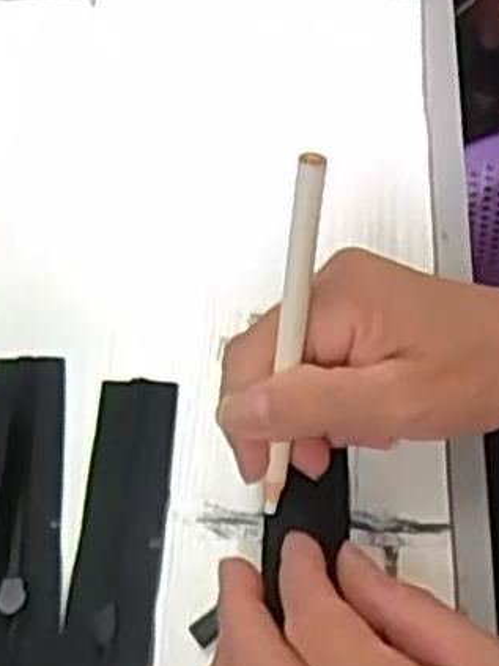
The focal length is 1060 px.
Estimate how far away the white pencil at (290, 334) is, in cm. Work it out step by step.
Edge pixels: (313, 151), (269, 516)
Physical size across the line of sight ~ 12.0 cm
Apparent size = sqrt((313 - 269)**2 + (516 - 151)**2) = 368 px
Distance = focal length * physical size / apparent size = 1060 * 12.0 / 368 = 34.6 cm
